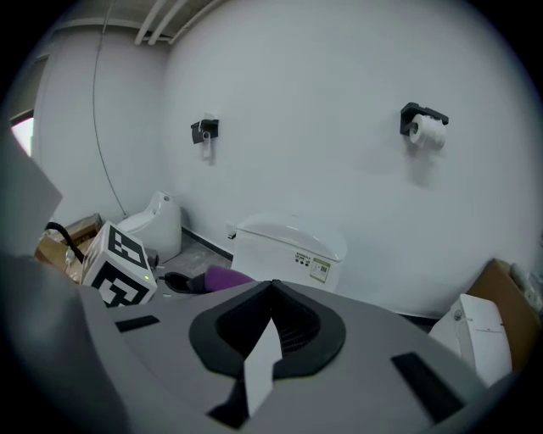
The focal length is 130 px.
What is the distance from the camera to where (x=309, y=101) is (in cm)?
41.9

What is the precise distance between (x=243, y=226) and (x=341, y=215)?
42.5 cm

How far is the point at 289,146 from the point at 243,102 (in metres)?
0.389

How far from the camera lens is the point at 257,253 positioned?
432mm

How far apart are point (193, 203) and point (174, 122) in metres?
0.841

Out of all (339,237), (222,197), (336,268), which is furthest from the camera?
(222,197)

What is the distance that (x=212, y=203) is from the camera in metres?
0.946

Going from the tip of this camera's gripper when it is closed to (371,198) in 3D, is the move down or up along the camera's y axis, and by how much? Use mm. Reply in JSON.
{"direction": "up", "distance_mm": 136}

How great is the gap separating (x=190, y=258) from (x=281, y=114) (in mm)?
1324

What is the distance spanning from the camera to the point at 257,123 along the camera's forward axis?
0.563 metres

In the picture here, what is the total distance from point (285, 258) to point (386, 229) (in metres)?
0.471

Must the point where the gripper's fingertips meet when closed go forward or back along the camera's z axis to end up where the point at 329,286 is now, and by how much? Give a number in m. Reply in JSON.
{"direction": "forward", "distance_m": 0.216}

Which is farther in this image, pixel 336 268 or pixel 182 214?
pixel 182 214

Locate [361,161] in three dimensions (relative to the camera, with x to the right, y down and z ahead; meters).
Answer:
(0.350, -0.227, 0.423)

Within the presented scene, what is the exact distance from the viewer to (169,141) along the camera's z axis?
1.015 m

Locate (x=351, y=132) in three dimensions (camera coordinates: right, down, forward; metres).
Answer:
(0.310, -0.338, 0.399)

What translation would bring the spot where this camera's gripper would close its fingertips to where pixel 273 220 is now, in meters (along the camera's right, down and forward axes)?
(0.011, -0.046, 0.291)

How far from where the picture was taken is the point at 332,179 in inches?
19.87

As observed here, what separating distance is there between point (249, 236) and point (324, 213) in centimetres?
36.3

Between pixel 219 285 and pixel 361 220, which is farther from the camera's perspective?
pixel 361 220

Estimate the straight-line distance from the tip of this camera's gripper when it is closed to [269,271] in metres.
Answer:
0.345

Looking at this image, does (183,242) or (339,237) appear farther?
(183,242)

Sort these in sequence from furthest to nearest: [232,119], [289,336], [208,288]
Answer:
1. [232,119]
2. [208,288]
3. [289,336]

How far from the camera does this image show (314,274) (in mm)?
347

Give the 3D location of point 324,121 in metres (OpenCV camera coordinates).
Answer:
(0.213, -0.398, 0.430)

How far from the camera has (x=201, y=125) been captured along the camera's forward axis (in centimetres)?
61.1

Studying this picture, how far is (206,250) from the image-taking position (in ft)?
3.980
